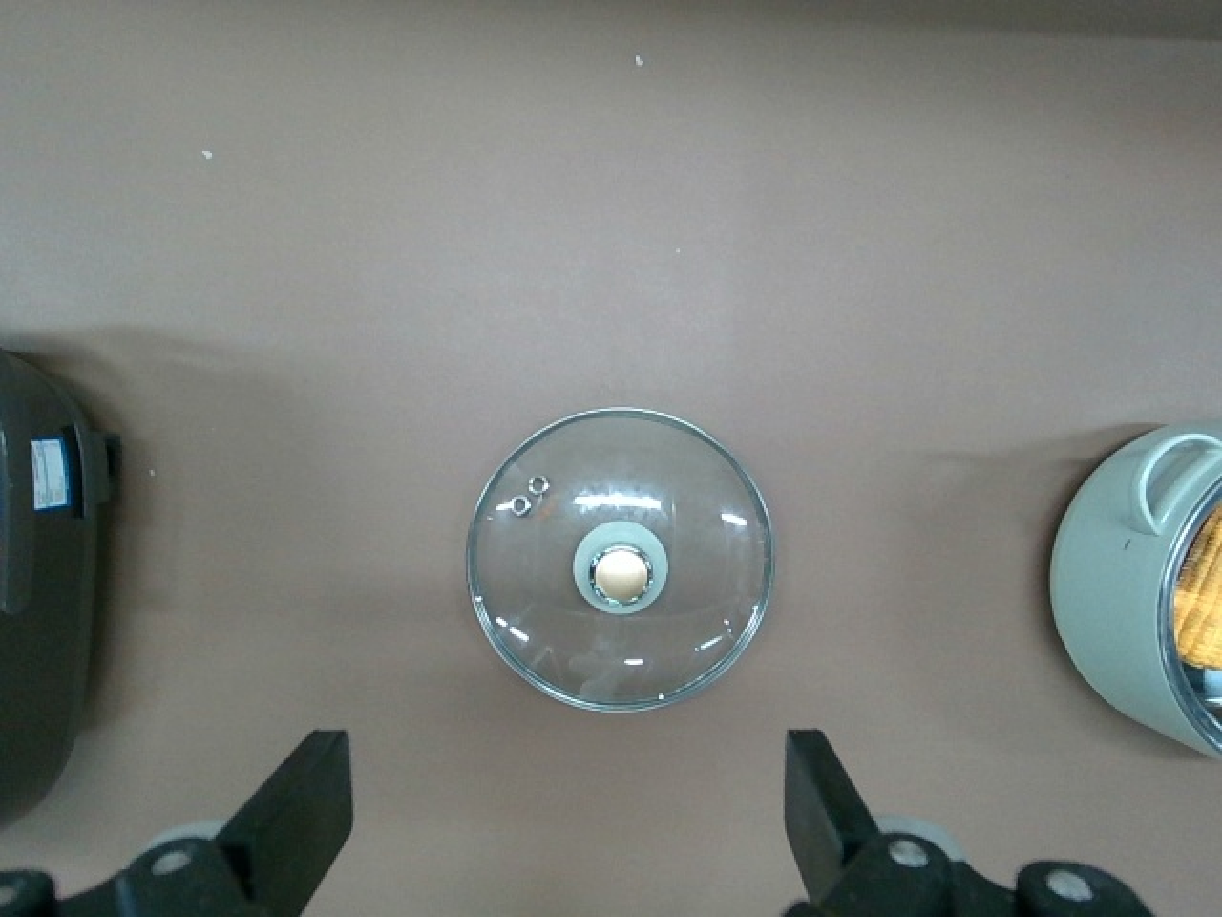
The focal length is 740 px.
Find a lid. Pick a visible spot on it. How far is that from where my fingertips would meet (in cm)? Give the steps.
Where the fingertips would meet: pixel (570, 746), depth: about 16.4 cm
Lid: pixel (621, 535), depth: about 57.5 cm
Forward = object depth - fingertip depth = 57.5 - 16.4 = 41.1 cm
Right of the fingertips: about 1.4 cm
Down from the fingertips: about -0.9 cm
Total distance = sqrt(forward^2 + right^2 + down^2) = sqrt(41.1^2 + 1.4^2 + (-0.9)^2) = 41.1 cm
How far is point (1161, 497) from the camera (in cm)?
48.8
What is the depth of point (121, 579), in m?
0.578
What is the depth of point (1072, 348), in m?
0.587
